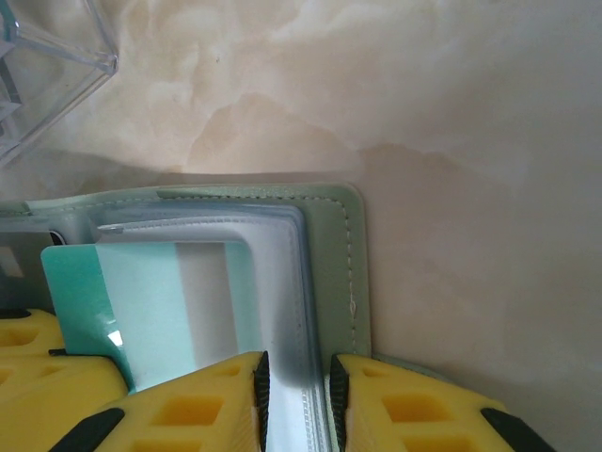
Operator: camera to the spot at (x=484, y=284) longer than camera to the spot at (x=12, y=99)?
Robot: no
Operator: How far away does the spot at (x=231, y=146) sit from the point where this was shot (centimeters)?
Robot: 9.0 centimeters
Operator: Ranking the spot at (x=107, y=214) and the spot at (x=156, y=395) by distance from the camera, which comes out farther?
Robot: the spot at (x=107, y=214)
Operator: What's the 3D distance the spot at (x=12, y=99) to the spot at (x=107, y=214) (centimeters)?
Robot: 6.0 centimeters
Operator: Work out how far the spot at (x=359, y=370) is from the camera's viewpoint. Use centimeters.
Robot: 7.8 centimeters
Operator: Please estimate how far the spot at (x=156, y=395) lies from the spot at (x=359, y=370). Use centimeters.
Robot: 4.0 centimeters
